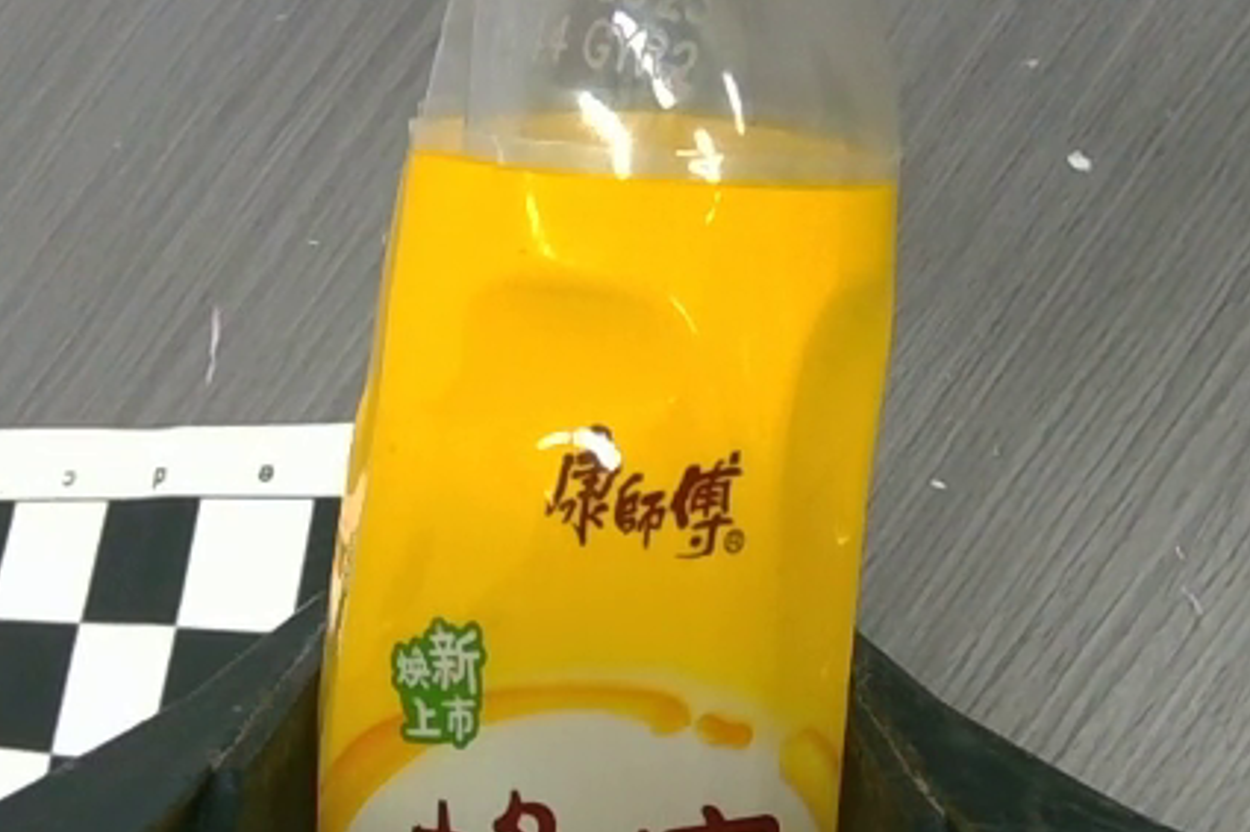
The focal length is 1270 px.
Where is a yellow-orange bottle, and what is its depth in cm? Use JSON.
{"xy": [595, 586], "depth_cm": 8.9}
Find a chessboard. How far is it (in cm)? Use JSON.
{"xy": [42, 571], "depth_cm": 37.1}
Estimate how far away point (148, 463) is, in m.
0.37
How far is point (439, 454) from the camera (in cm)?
9.0
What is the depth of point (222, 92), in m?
0.41
